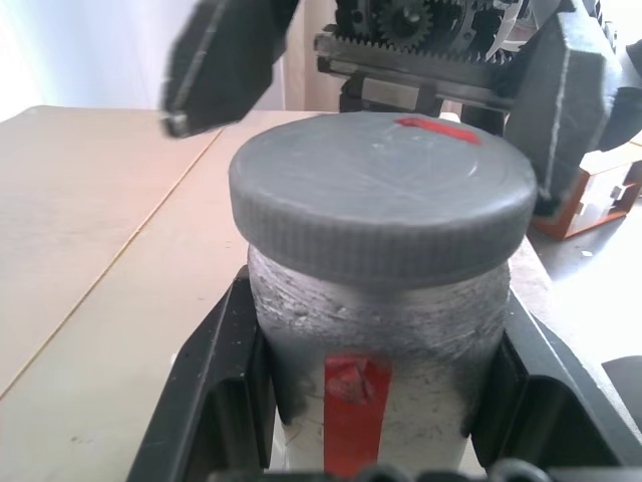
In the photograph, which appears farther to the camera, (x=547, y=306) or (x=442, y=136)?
(x=547, y=306)

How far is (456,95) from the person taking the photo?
0.368 feet

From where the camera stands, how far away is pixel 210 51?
72 mm

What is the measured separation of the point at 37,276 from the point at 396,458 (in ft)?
1.250

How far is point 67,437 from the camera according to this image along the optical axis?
0.743 ft

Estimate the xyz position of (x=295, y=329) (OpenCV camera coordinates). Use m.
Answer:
(-0.004, 0.013, 0.060)

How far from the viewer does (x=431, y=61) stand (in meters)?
0.112

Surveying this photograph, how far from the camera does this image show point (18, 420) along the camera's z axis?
0.236m

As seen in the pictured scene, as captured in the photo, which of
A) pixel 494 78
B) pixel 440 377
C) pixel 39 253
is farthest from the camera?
pixel 39 253

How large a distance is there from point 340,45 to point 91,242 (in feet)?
1.172

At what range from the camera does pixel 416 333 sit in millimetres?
56

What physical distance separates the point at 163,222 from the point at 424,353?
40.0 cm

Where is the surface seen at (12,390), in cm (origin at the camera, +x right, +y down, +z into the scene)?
(-20.0, 9.6, 25.3)

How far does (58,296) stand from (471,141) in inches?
14.15

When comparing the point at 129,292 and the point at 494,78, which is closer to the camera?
the point at 494,78

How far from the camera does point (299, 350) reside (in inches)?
2.42

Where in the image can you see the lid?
(381, 196)

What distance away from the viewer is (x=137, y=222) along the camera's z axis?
0.413m
